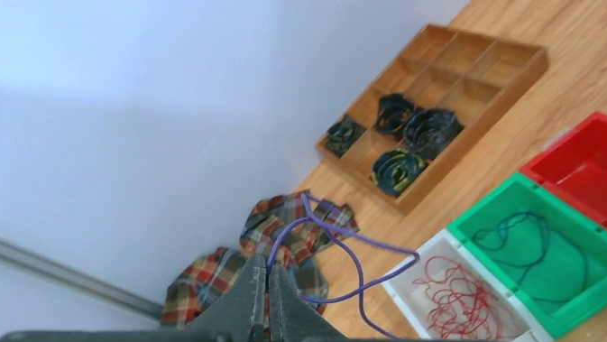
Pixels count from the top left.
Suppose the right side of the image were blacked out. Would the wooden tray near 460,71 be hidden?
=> yes
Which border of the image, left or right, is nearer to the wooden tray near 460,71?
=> right
